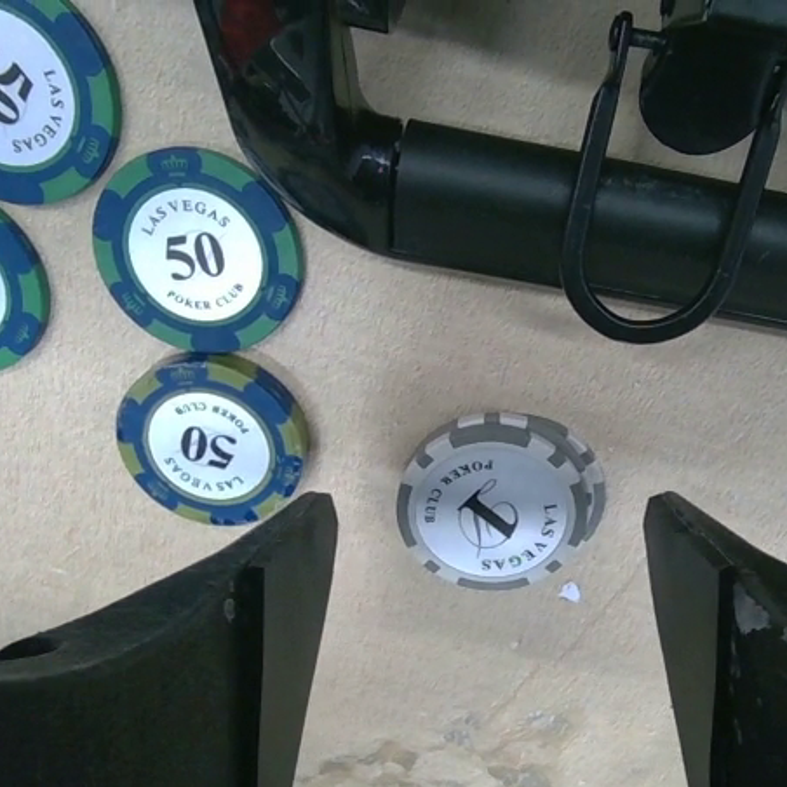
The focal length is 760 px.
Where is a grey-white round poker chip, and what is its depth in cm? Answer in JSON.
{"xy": [491, 495], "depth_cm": 15.8}
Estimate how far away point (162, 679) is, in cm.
7.3
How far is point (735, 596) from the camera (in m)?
0.10
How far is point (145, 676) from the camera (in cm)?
7.0
